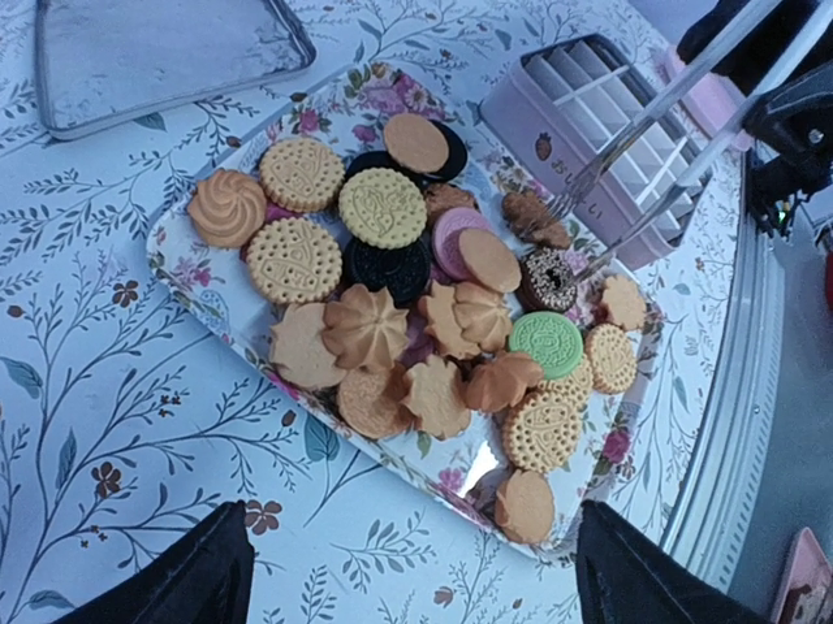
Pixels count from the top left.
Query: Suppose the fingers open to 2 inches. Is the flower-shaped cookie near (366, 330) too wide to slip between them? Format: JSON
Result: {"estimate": false}
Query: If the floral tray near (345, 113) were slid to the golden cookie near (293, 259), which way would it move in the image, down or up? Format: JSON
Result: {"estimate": "down"}
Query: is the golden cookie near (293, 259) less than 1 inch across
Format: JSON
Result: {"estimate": false}
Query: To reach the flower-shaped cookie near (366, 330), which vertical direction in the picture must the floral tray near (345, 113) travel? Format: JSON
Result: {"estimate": "down"}
